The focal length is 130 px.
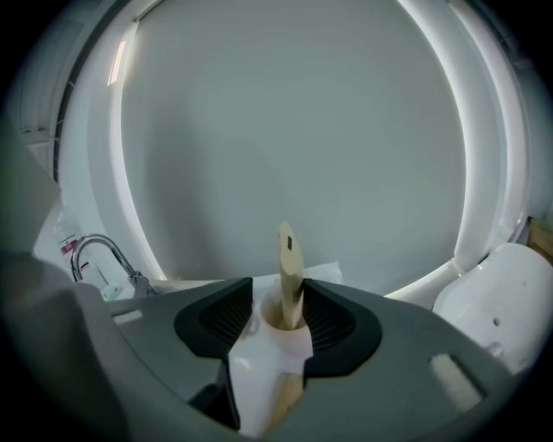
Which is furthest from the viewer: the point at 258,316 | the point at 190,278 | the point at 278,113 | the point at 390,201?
the point at 190,278

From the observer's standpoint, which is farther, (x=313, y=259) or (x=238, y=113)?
(x=313, y=259)

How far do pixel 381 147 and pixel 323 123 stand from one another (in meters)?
0.173

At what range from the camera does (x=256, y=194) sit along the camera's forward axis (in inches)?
13.54

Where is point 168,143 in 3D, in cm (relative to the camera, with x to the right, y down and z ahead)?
(-34.8, -23.7, 30.9)

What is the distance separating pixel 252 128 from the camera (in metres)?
0.288

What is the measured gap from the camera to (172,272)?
481 mm

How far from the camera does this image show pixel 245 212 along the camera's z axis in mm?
363

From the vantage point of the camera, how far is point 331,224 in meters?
0.355

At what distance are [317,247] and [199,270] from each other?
1.490 ft

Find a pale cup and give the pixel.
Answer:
(278, 322)

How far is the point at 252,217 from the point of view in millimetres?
366

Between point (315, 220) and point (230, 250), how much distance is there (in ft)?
0.939

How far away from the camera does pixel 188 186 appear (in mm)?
351

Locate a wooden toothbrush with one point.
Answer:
(289, 275)

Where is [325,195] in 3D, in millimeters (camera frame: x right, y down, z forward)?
(126, -60, 330)

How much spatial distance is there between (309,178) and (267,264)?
0.295m

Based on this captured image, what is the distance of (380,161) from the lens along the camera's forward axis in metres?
0.285

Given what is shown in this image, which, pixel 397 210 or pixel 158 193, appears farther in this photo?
pixel 158 193
